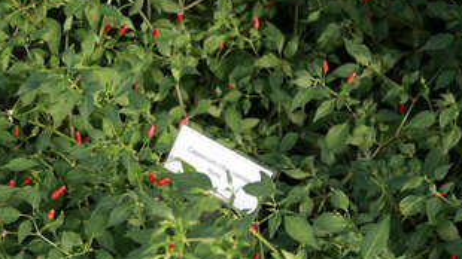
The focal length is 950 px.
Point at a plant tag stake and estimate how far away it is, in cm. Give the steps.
Position in the image: (216, 165)
Endpoints: (176, 140), (257, 198)
Apparent size = sqrt((257 - 176)^2 + (198 - 140)^2) = 100 px
Actual size: about 10.2 cm
Depth = focal length * actual size / apparent size = 950 * 10.2 / 100 = 96.9 cm
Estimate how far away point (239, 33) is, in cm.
104.6
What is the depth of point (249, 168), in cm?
96.8
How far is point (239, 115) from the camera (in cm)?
101.7
